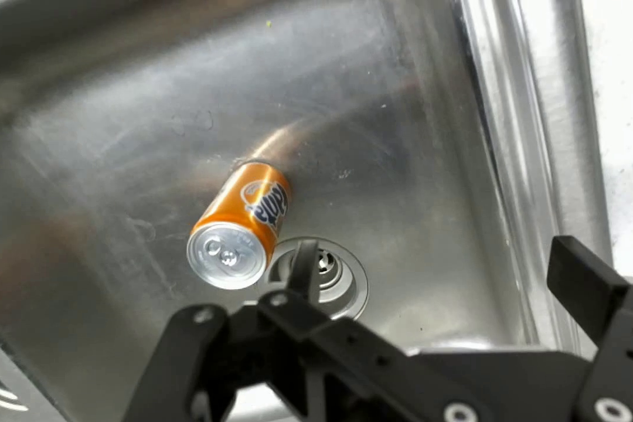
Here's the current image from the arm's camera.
Could you tell me the width of the can (inches)? Reply in plain English.
The can has a width of 2.1 in.
Is it the round drain or the can that's farther from the camera? Reply in plain English.
Between the round drain and the can, the object deeper in the scene is the round drain.
